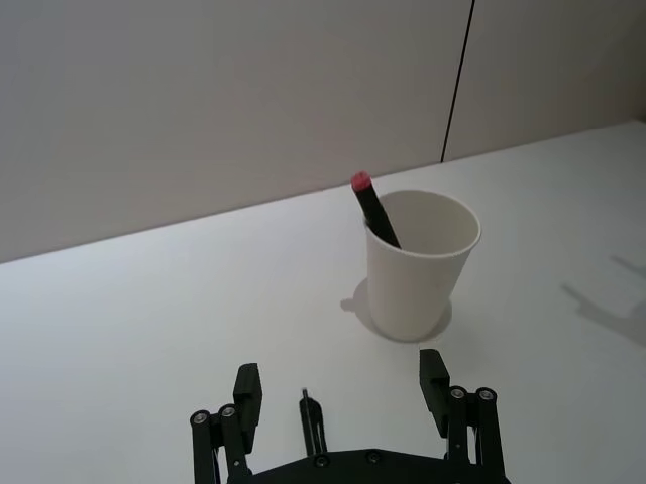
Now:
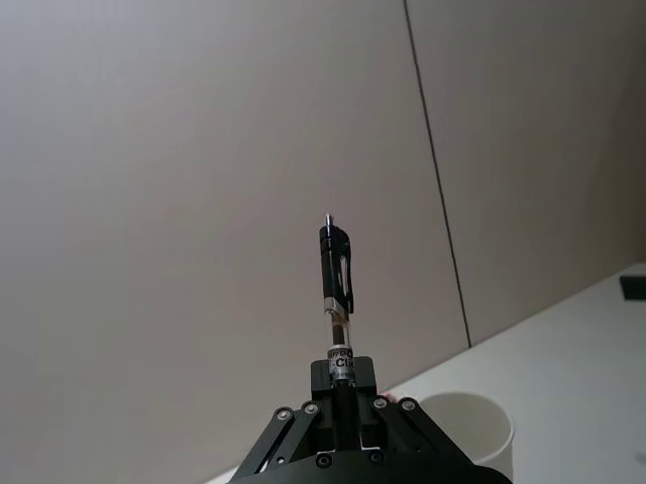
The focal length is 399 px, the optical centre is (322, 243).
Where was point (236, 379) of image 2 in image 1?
[173, 208]
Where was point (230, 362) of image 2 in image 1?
[168, 189]
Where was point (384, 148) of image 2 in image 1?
out of view
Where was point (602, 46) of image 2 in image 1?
out of view
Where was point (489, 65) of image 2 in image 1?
out of view
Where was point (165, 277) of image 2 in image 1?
[93, 73]
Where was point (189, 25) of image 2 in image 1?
out of view
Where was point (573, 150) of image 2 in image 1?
[583, 33]
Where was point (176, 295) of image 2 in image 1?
[107, 99]
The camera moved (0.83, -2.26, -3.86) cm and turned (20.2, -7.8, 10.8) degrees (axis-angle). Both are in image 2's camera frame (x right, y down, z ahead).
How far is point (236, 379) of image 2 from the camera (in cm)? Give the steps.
Match in image 1: (173, 208)
Lens distortion: small
With the camera's turn undone = (173, 208) rotated by (-20.2, 7.8, -10.8) degrees = (237, 373)
Parallax in y = 373 − 379 = -6 px, too small to triangulate
Estimated depth ≈ 55.7 cm
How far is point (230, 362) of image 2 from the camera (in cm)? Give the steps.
Match in image 1: (168, 189)
Lens distortion: small
With the camera's turn undone = (168, 189) rotated by (-20.2, 7.8, -10.8) degrees = (231, 355)
Parallax in y = 355 − 362 = -7 px, too small to triangulate
Estimated depth ≈ 54.8 cm
